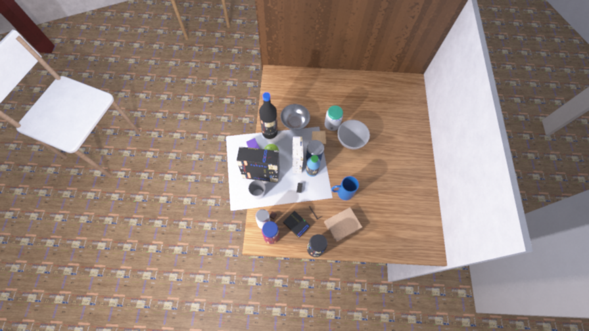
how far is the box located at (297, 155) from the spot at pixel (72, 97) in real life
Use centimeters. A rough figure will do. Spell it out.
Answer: one hundred sixty-four centimetres
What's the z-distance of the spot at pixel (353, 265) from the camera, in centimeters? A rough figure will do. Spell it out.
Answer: two hundred seventeen centimetres
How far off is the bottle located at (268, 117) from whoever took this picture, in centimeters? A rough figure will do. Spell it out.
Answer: one hundred thirty-nine centimetres
